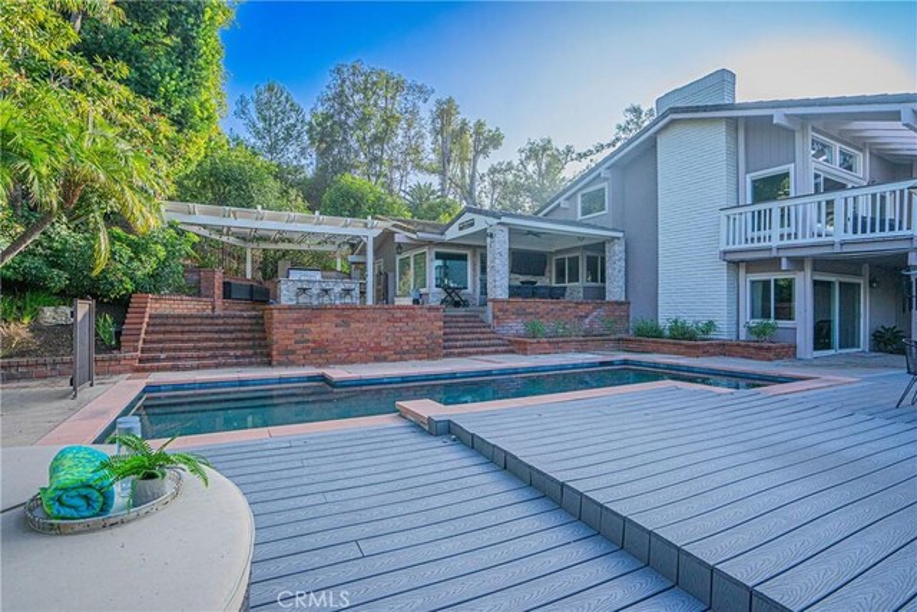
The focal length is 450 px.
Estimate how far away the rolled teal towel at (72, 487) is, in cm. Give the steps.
Edge pixels: (39, 491), (114, 491)
Physical span ≈ 24.6 cm
Span in pixels = 114 - 39 = 75 px
Distance = focal length × physical span / span in pixels = 450 × 24.6 / 75 = 147.6 cm
